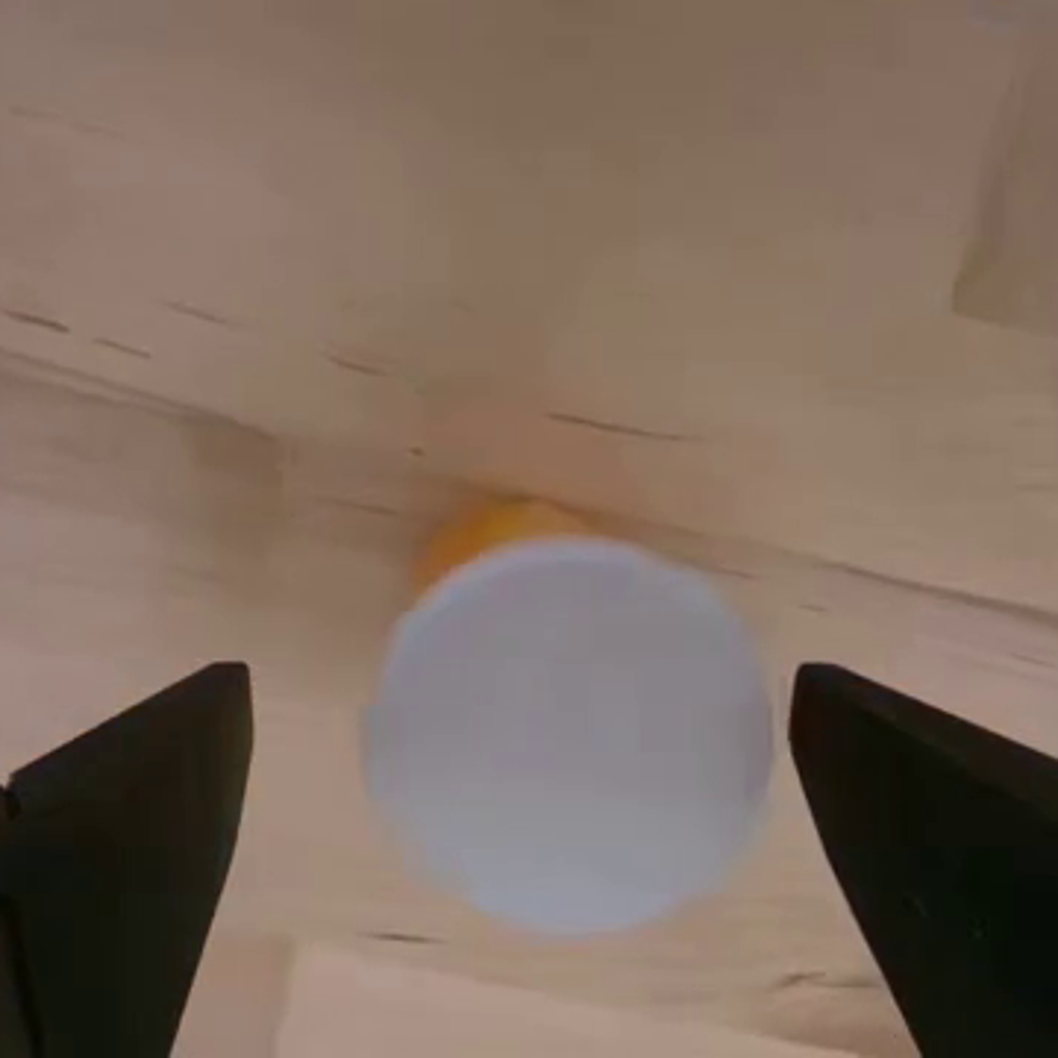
Before I pick it up, is the white cap seen at (571, 739) wider than 76 mm?
=> no
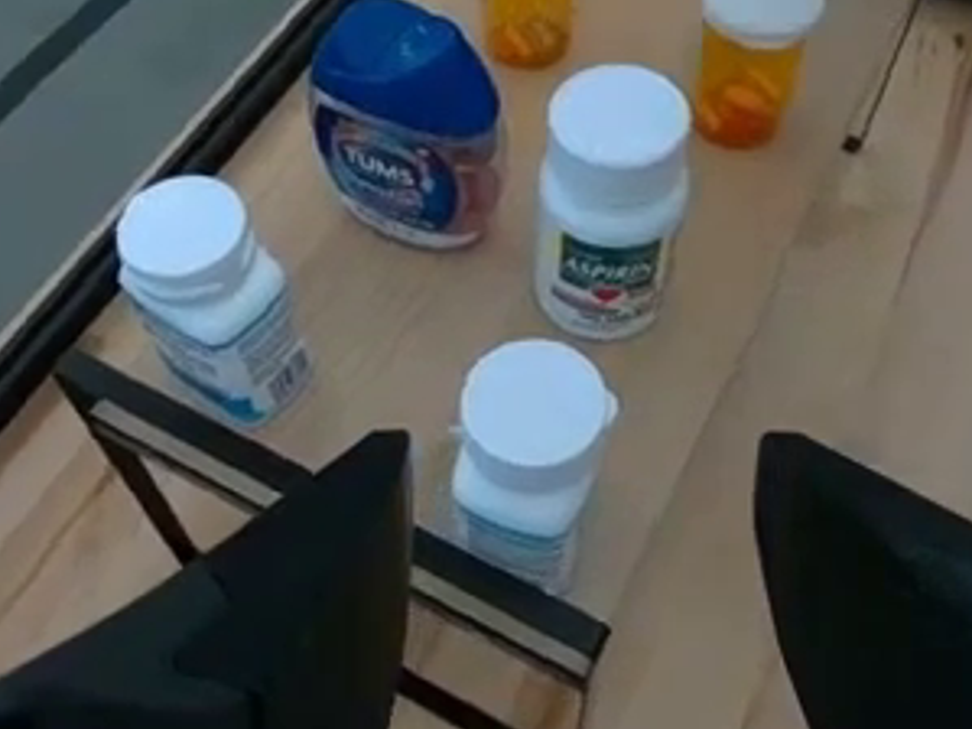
Before I pick it up, is the white bottle seen at (203, 278) wider than 70 mm?
=> no
